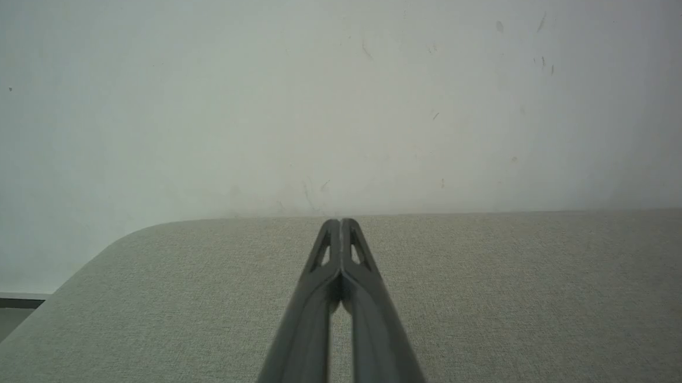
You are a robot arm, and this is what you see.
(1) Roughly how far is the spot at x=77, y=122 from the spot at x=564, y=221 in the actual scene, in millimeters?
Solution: About 793 millimeters.
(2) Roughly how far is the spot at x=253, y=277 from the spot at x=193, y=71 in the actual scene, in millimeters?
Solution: About 349 millimeters.
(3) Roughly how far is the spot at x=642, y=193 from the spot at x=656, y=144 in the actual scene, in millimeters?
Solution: About 109 millimeters.
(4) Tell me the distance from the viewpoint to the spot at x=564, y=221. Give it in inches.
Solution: About 14.1 inches.
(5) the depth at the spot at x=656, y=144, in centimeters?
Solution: About 48.9 centimeters.
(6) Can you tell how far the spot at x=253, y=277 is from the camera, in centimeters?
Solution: About 31.6 centimeters.
